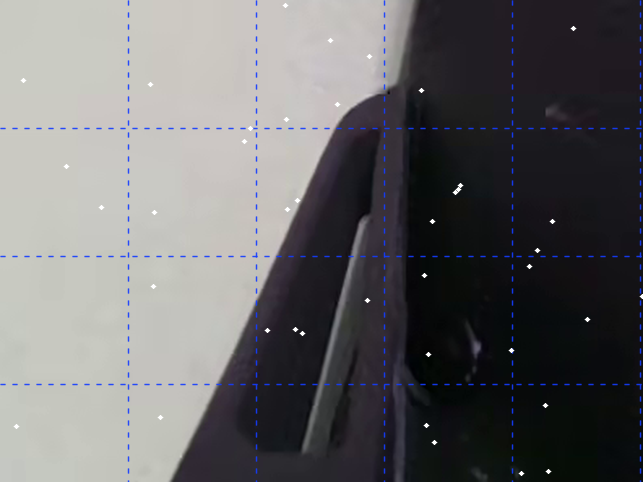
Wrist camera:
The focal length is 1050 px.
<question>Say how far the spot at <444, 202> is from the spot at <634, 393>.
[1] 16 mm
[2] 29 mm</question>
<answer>2</answer>
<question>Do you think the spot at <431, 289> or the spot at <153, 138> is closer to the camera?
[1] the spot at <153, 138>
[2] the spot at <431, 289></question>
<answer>2</answer>
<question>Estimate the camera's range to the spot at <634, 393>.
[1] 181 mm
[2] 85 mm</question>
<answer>2</answer>
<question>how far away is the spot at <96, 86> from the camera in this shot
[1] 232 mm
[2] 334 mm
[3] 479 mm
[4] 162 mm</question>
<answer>4</answer>
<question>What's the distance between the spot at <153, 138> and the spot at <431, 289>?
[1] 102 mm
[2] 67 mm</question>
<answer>2</answer>
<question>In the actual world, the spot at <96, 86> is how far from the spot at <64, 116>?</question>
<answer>6 mm.</answer>
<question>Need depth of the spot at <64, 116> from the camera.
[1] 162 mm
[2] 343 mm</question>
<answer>1</answer>
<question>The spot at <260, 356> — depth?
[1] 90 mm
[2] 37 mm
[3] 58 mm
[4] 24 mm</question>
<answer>1</answer>
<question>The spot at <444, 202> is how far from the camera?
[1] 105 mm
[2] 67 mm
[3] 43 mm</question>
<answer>1</answer>
